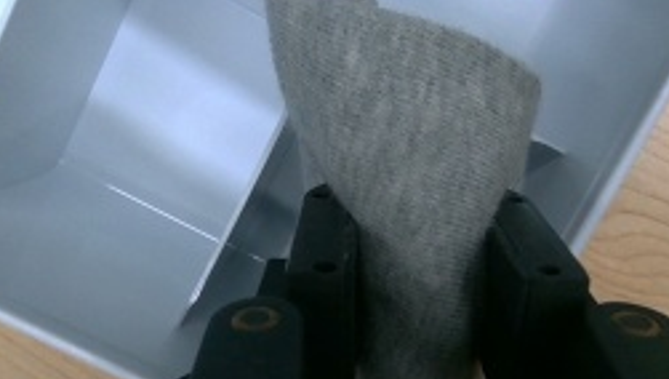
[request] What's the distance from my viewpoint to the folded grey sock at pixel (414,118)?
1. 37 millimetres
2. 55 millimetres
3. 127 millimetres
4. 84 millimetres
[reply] 4
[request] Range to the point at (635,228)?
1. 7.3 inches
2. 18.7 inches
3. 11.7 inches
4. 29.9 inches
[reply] 1
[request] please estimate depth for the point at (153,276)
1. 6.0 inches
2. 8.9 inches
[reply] 1
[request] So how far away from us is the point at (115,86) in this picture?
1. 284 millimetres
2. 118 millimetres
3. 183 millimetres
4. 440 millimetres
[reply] 3
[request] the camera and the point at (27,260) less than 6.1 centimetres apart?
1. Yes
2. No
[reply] 2
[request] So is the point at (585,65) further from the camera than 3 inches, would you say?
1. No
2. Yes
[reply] 2
